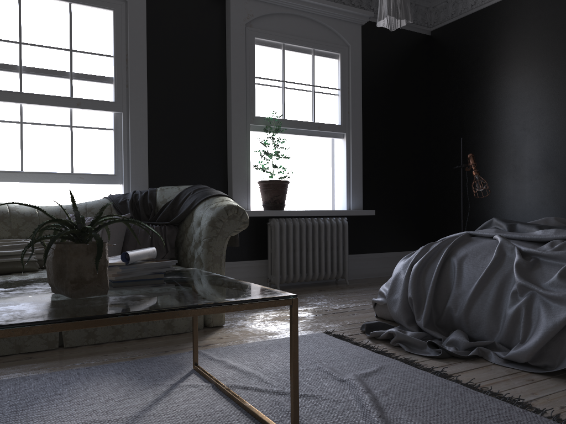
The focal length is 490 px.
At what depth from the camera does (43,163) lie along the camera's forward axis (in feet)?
15.2

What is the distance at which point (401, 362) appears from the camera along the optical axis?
110 inches

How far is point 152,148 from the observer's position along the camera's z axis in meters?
5.16

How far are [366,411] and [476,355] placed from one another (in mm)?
1153

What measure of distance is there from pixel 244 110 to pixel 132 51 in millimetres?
1314

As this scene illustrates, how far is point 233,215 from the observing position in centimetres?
380

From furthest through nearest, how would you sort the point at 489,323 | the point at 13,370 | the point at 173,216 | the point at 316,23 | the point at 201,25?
the point at 316,23, the point at 201,25, the point at 173,216, the point at 489,323, the point at 13,370

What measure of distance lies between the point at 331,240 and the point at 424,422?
157 inches

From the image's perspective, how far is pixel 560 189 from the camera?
18.1ft

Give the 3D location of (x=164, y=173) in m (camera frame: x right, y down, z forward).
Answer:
(-1.26, -0.51, 5.23)

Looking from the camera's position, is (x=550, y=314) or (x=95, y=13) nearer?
(x=550, y=314)

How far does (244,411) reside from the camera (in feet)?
6.94

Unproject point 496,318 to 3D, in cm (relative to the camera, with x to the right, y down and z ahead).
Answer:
(130, 59, 298)

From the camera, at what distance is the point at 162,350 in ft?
10.2

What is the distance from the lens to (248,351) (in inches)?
120

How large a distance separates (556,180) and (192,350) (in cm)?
462

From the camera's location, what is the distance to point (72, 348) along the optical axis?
3196 millimetres

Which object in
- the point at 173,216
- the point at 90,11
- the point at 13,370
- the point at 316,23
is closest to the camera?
the point at 13,370

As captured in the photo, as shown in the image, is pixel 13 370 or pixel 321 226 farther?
pixel 321 226

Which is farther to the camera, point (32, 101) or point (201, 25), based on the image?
point (201, 25)

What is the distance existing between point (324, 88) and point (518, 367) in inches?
170

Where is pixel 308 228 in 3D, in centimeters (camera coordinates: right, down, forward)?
(29, 8, 571)

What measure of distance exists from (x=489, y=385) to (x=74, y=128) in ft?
13.8
